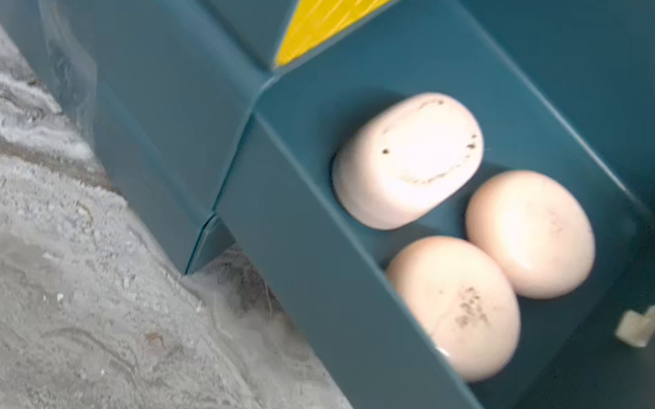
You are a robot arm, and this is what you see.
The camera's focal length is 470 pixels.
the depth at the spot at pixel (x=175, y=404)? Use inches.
Somewhere near 8.3 inches.
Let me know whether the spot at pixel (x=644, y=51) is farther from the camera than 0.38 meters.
no
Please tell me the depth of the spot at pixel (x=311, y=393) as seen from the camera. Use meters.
0.240 meters, roughly.
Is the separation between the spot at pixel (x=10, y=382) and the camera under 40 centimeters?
yes
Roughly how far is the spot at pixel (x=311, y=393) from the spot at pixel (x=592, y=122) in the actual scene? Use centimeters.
Around 16.8 centimeters, point to point.
